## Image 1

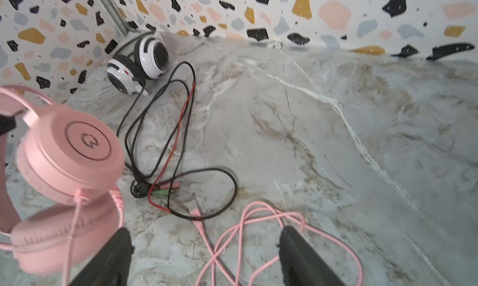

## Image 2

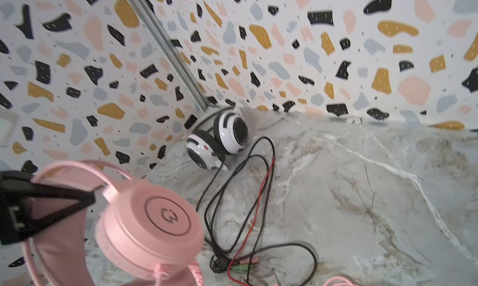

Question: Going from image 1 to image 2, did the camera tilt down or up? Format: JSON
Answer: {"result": "up"}

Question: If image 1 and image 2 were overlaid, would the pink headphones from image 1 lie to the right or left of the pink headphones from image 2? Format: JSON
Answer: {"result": "left"}

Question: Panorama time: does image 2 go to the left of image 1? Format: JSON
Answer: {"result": "yes"}

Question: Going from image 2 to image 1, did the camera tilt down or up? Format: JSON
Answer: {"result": "down"}

